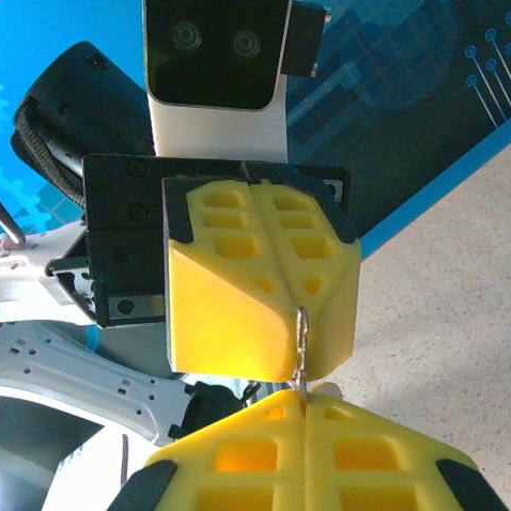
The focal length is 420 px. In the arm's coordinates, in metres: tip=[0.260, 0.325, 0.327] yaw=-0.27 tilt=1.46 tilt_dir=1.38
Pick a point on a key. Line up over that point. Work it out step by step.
Key: at (299, 342)
Spot straight below the gripper: (305, 414)
Error right in the picture ≈ 0.010 m
Error up in the picture ≈ 0.004 m
Picture right, in the arm's axes = (cos(yaw), sin(yaw)) = (cos(-0.27), sin(-0.27)) = (0.964, -0.267)
Picture up, in the arm's axes = (-sin(yaw), cos(yaw)) = (0.267, 0.964)
Move = error right * picture right + error up * picture up = 0.010 * (0.964, -0.267) + 0.004 * (0.267, 0.964) = (0.011, 0.001) m
New position = tip + move = (0.260, 0.325) + (0.011, 0.001) = (0.271, 0.326) m
Distance to move = sqrt(0.011^2 + 0.001^2) = 0.011 m
Lined up already (within 0.02 m)? 0.011 < 0.02, so yes
